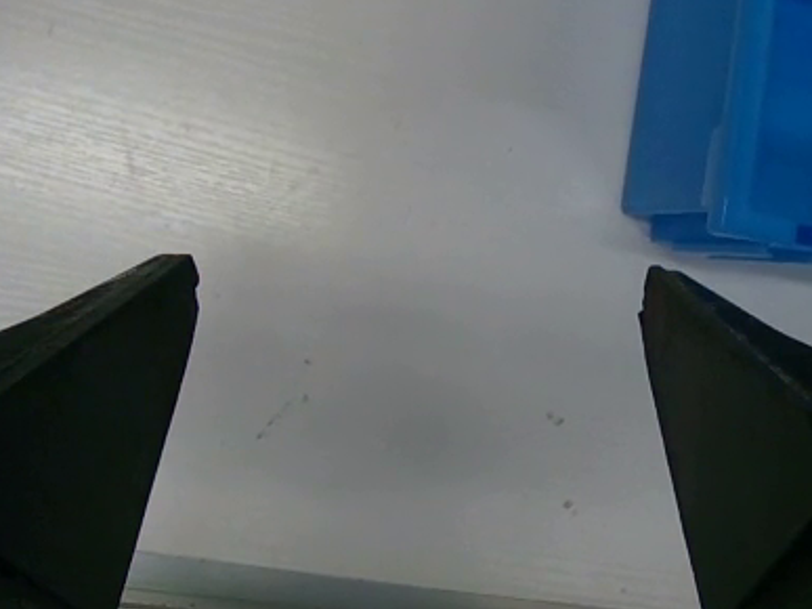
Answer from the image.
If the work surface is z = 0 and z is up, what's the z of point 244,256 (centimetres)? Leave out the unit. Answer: 0.0
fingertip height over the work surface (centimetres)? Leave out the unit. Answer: 22.0
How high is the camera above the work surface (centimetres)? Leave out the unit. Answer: 36.8
